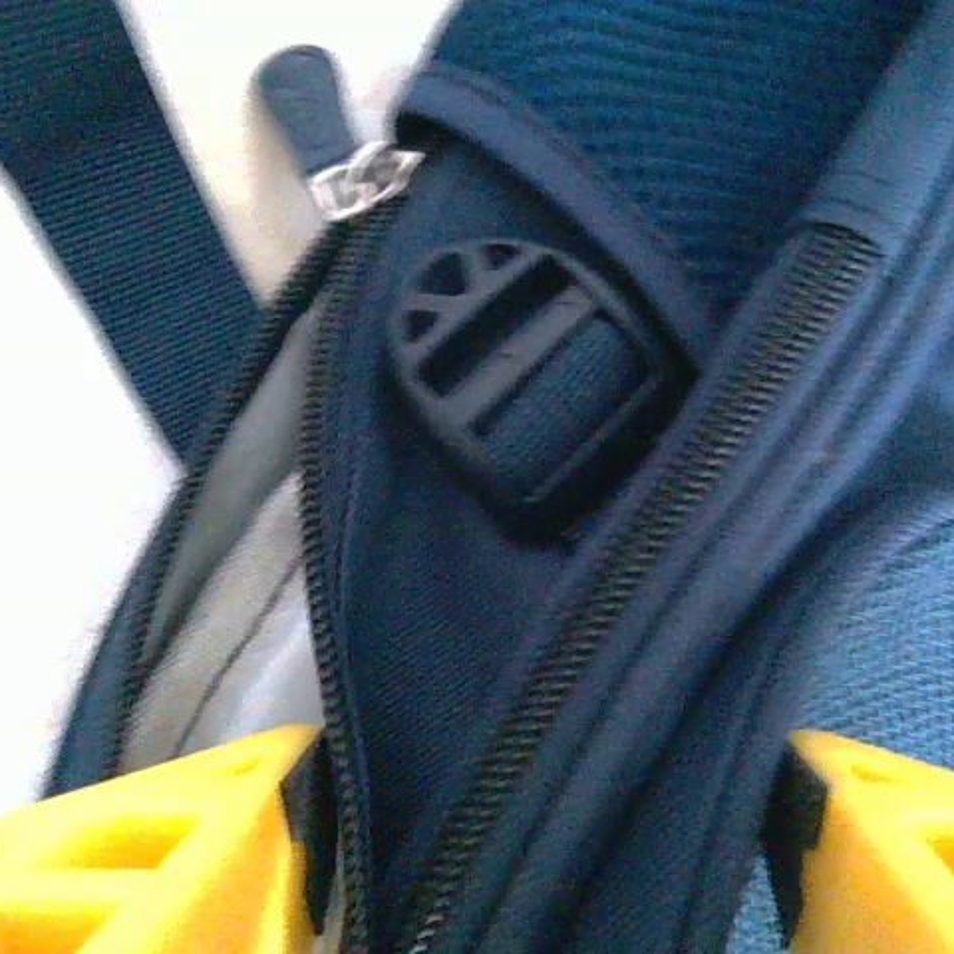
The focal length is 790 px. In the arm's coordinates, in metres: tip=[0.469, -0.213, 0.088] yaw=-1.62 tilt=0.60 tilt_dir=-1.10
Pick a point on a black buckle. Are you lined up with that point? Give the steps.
Black buckle: pixel (511, 380)
Going straight down, the gripper lands at: (554, 769)
Error right in the picture ≈ 0.002 m
Error up in the picture ≈ 0.045 m
Picture right, in the arm's axes = (cos(yaw), sin(yaw)) = (cos(-1.62), sin(-1.62)) = (-0.049, -0.999)
Picture up, in the arm's axes = (-sin(yaw), cos(yaw)) = (0.999, -0.049)
Move = error right × picture right + error up × picture up = 0.002 × (-0.049, -0.999) + 0.045 × (0.999, -0.049) = (0.045, -0.004) m
Goal = tip + move = (0.469, -0.213) + (0.045, -0.004) = (0.514, -0.217) m
Distance to move = √(0.045² + (-0.004)²) = 0.045 m
Lined up (within 0.02 m)? 0.045 ≥ 0.02, so no
